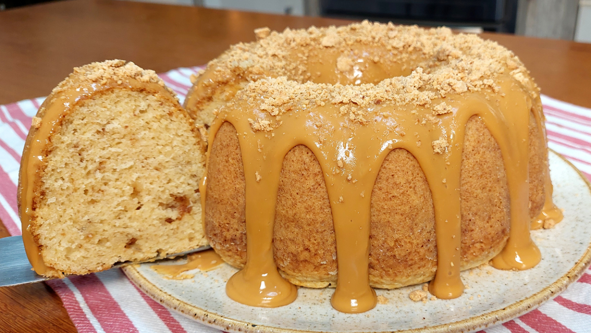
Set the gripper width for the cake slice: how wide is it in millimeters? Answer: 101 millimetres
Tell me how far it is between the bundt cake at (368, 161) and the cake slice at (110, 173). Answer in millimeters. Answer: 145 millimetres
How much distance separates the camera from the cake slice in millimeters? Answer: 439 millimetres
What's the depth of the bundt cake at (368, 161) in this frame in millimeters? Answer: 403 millimetres
